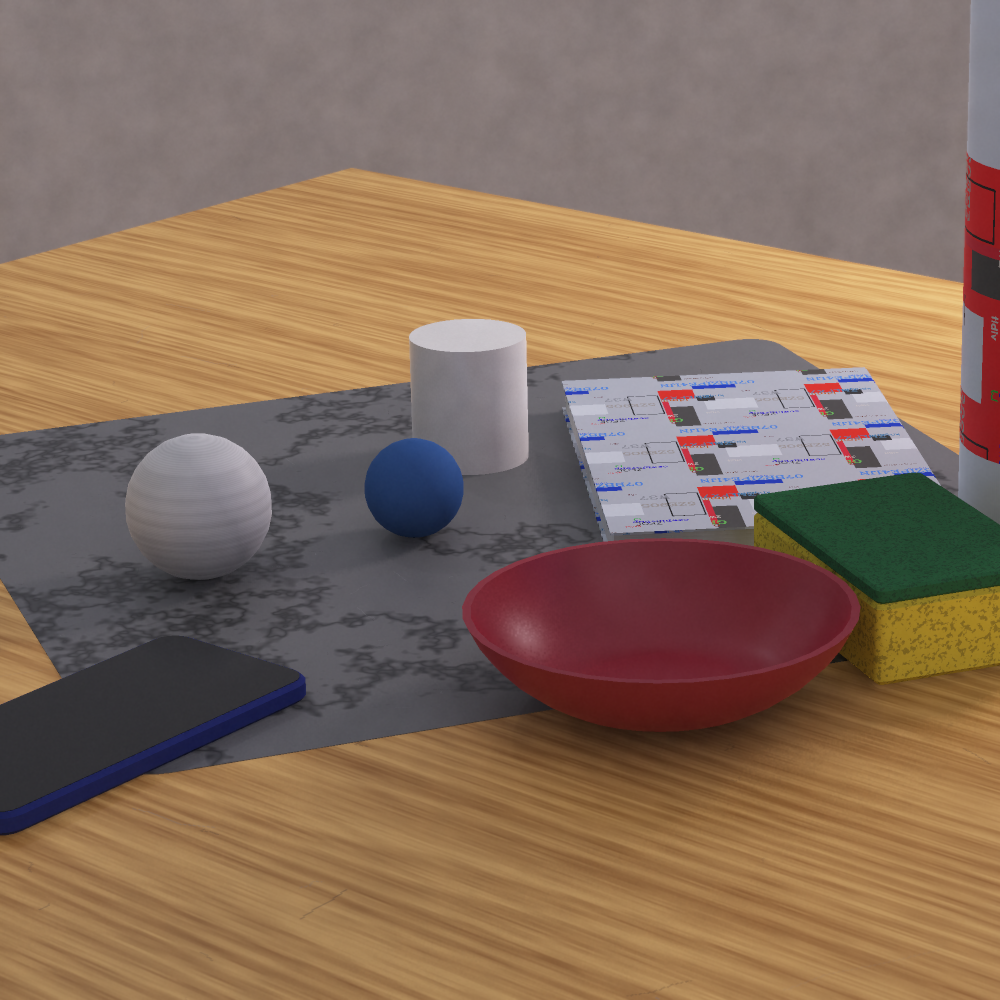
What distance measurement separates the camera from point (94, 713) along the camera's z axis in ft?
3.578

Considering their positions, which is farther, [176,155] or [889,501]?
[176,155]

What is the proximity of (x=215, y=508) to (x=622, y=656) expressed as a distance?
0.568ft

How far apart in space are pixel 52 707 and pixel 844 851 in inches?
11.21

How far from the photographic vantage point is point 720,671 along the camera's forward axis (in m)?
1.124

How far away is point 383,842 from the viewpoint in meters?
1.008

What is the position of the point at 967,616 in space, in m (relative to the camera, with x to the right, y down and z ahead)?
(0.165, 0.041, 1.120)

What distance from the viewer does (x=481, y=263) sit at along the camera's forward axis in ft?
5.483

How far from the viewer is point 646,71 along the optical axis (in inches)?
169.04

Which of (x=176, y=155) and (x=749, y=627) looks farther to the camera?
(x=176, y=155)

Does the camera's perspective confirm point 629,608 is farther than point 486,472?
No

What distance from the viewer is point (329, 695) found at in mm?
1122

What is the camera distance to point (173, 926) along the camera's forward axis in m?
0.956

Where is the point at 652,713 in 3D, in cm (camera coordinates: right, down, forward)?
(5.1, 7.1, 105.2)

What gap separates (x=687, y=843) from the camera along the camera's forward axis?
1002 mm

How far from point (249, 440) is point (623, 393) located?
167mm

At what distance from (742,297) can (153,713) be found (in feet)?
1.933

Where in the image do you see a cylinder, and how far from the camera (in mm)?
(471, 392), 1333 mm

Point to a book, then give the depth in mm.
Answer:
[726,446], 1331 mm
